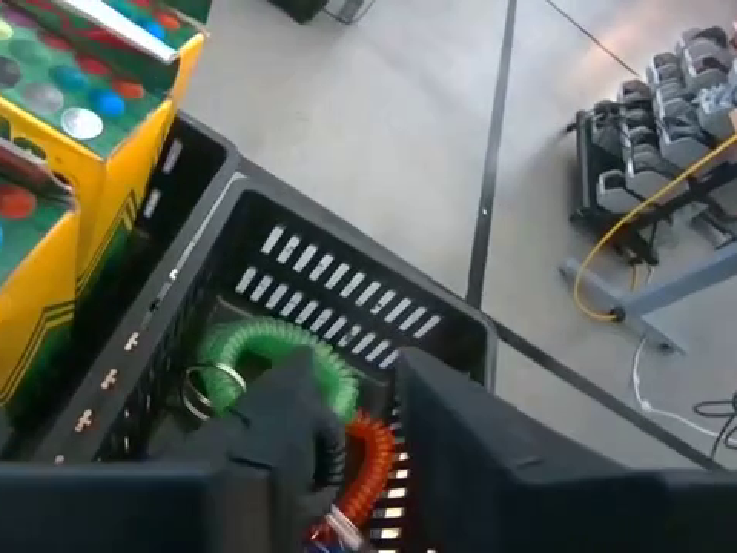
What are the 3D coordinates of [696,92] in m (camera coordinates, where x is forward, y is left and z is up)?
(2.257, -1.387, 0.782)

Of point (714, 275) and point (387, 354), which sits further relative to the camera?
point (714, 275)

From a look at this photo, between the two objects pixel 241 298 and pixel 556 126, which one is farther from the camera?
pixel 556 126

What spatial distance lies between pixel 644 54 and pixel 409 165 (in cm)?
310.8

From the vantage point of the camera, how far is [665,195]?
2248 mm

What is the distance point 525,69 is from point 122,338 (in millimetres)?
3428

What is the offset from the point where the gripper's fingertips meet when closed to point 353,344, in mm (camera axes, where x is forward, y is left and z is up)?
(103, 6, -10)

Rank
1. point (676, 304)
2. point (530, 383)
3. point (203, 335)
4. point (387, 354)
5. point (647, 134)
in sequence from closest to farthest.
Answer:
point (203, 335), point (387, 354), point (530, 383), point (647, 134), point (676, 304)

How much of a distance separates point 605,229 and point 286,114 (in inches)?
63.49

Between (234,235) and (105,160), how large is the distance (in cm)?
8.5

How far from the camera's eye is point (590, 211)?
2.40 meters

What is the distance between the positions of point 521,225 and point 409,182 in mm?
592

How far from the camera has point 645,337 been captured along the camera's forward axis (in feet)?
7.60

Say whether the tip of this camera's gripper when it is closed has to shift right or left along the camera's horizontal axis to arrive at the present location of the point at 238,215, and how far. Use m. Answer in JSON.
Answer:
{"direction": "left", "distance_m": 0.044}

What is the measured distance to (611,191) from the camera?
7.628 feet

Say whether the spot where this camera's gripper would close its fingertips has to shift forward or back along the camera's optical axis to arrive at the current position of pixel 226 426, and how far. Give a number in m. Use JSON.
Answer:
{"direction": "back", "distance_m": 0.044}

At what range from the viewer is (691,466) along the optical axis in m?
2.02

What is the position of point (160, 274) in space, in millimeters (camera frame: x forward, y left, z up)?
(132, 58, 1)

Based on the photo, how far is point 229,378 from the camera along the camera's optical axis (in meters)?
0.16

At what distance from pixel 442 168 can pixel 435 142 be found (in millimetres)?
151

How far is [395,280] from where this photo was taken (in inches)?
7.31

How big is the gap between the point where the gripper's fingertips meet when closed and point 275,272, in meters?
0.09

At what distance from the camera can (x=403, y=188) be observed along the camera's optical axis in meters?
1.93

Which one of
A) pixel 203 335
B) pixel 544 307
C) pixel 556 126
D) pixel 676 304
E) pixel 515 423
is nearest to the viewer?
pixel 515 423

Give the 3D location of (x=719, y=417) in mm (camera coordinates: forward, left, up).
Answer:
(2286, -1505, -608)

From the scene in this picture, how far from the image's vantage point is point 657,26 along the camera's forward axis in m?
4.46

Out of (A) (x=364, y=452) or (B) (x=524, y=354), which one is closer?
(A) (x=364, y=452)
